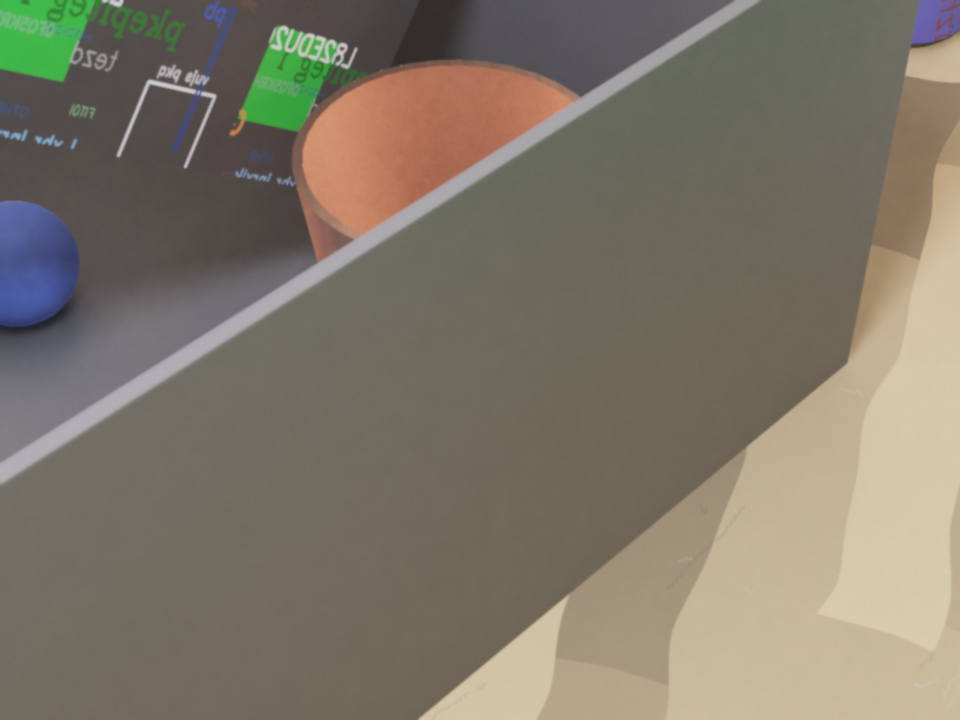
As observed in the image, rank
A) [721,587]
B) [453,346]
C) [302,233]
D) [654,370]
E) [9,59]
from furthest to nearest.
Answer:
[302,233] → [721,587] → [654,370] → [9,59] → [453,346]

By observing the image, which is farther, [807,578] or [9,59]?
[807,578]

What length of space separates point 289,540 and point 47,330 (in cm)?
22.2

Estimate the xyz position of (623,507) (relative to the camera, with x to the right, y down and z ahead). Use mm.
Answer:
(40, 41, 519)

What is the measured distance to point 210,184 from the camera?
0.647m

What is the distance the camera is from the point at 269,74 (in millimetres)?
525

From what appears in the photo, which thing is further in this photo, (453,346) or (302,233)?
(302,233)

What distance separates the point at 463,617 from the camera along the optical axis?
480 mm

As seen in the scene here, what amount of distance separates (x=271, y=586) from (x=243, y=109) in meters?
0.171

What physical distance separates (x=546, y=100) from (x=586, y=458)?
0.116 m

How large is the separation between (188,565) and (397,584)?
0.262 feet

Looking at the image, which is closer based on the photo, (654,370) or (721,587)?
(654,370)

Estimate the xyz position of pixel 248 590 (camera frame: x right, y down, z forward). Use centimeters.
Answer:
(-5.0, 5.0, 39.8)

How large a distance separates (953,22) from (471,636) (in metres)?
0.348

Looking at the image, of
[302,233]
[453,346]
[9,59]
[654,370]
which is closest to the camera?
[453,346]

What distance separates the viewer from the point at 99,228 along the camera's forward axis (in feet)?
2.066

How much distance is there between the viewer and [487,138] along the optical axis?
558 millimetres

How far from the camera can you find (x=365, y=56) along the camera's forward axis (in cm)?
55.6

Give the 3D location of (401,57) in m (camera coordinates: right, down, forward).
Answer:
(-0.028, -0.110, 0.672)

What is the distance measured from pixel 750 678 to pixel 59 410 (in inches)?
8.83

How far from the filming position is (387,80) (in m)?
0.542

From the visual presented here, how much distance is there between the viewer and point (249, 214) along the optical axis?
635mm

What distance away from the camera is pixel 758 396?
54.9 centimetres
